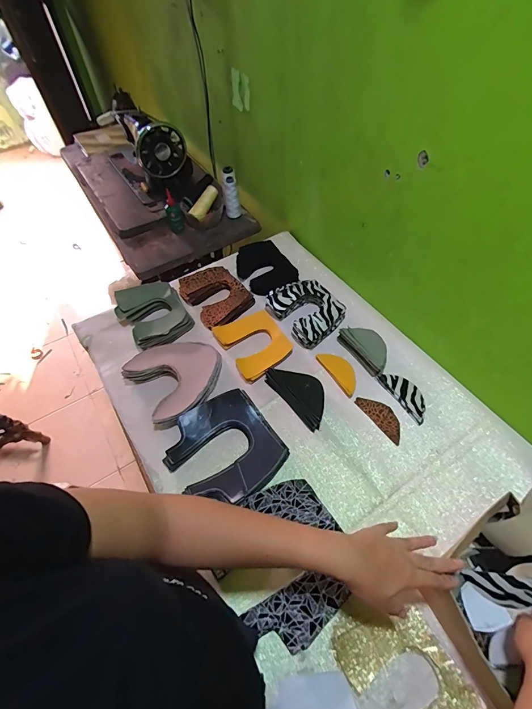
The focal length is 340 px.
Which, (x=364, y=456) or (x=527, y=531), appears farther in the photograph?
(x=364, y=456)

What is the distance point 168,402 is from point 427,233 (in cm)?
56.1

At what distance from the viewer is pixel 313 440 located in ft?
2.088

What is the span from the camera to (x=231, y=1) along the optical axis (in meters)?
0.801

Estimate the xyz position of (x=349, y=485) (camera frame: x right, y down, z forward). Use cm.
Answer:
(14.1, 22.2, 58.6)

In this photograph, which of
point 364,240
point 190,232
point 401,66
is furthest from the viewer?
point 190,232

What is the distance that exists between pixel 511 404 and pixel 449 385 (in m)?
0.108

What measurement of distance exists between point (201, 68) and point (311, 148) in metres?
0.484

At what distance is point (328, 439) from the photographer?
637mm

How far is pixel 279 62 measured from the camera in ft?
2.417

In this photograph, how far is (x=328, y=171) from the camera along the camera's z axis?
78.1cm

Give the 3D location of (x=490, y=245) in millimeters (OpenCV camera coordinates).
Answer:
(345, -168, 531)

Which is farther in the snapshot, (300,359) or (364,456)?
(300,359)

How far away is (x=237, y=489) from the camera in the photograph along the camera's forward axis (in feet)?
1.841

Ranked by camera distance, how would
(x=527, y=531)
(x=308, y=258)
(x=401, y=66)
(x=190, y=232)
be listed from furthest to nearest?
1. (x=190, y=232)
2. (x=308, y=258)
3. (x=401, y=66)
4. (x=527, y=531)

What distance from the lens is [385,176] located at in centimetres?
62.5

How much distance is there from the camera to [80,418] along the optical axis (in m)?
1.560

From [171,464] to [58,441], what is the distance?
3.881ft

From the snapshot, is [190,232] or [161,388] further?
[190,232]

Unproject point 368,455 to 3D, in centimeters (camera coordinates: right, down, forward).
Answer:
(18.3, 18.0, 61.3)

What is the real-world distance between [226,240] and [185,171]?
24.5 cm

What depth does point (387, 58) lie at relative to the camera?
533mm

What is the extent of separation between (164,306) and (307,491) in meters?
0.531
